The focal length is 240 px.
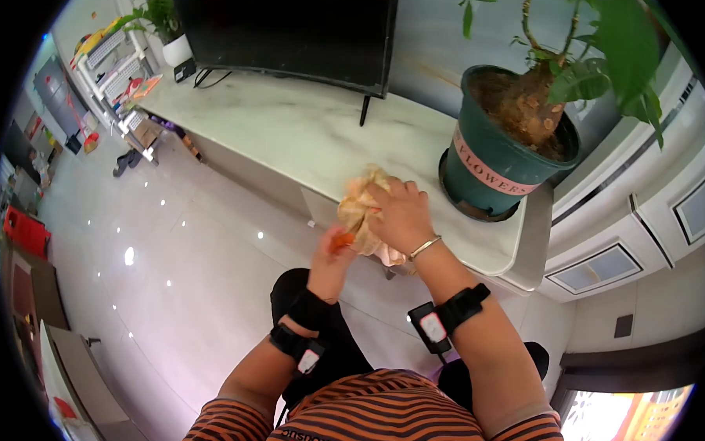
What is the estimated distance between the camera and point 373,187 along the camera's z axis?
39.4cm

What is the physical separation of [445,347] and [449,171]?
0.29 meters

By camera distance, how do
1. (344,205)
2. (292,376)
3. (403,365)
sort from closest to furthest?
(292,376), (344,205), (403,365)

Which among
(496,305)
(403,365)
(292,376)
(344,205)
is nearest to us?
(496,305)

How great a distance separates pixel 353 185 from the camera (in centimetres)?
39.7

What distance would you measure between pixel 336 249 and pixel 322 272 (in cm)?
8.0

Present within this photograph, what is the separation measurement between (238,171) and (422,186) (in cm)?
60.9

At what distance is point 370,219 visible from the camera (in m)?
0.39

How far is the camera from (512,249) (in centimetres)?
38.1

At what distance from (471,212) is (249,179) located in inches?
26.06

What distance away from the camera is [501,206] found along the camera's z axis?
359 millimetres

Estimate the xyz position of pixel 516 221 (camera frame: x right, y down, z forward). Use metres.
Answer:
(0.327, 0.001, 0.400)

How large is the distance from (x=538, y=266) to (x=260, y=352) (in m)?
0.56

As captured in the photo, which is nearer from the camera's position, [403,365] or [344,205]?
[344,205]

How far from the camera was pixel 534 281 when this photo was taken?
399 millimetres

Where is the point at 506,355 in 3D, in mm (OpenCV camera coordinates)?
(181, 160, 208)

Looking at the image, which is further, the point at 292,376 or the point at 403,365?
the point at 403,365

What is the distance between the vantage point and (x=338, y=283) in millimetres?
347

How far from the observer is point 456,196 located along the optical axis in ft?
1.34

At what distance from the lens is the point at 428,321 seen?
0.27m

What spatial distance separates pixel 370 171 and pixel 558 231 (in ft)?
1.73

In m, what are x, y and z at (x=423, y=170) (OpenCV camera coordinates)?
(0.139, -0.098, 0.453)
